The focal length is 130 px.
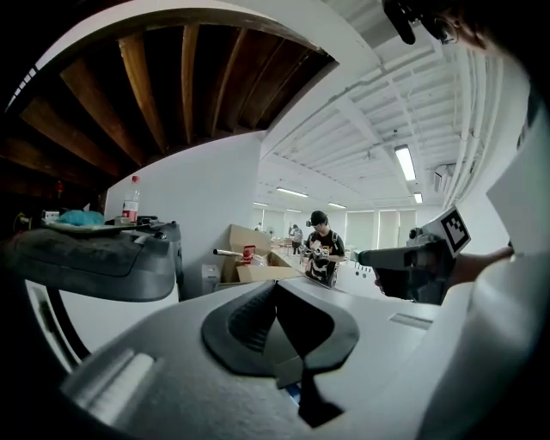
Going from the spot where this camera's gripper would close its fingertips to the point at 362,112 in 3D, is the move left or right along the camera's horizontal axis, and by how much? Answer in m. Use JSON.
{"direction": "right", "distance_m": 1.079}

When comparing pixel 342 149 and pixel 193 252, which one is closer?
pixel 193 252

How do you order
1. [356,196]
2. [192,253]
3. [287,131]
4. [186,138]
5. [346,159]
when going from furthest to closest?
[356,196]
[346,159]
[287,131]
[192,253]
[186,138]

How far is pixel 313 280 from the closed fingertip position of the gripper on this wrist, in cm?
80.2

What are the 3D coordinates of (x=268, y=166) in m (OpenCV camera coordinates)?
(-0.153, -1.302, 3.187)

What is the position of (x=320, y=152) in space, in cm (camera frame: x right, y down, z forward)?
(89.1, -126.1, 230.0)

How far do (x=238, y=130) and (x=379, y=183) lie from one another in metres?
3.593

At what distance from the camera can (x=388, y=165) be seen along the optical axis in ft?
6.081

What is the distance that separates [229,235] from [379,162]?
3.006 meters

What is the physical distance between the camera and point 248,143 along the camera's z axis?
1.663m

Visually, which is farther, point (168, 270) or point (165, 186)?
point (165, 186)

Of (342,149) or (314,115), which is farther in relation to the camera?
(342,149)

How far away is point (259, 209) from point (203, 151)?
15.322 feet

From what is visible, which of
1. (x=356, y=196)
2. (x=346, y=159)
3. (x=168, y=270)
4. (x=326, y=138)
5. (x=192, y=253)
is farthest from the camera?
(x=356, y=196)

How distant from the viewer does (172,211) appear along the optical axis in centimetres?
119.1

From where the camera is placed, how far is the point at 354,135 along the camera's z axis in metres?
1.618

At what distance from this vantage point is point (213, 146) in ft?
4.551

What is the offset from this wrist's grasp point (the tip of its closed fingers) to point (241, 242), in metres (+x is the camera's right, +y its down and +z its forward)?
(-0.396, 0.256, 1.389)

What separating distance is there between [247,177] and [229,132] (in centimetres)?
63.3

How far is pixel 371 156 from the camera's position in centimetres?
156.2

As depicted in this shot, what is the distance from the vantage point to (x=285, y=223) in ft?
20.891

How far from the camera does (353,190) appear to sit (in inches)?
149.20

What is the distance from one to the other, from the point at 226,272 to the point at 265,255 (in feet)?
1.905

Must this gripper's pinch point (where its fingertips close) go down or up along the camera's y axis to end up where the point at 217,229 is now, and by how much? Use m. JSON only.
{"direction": "down", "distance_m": 0.105}

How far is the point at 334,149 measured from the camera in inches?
82.02

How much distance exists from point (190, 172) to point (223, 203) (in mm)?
527

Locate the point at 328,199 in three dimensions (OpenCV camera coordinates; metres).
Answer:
(2.328, -0.736, 5.287)
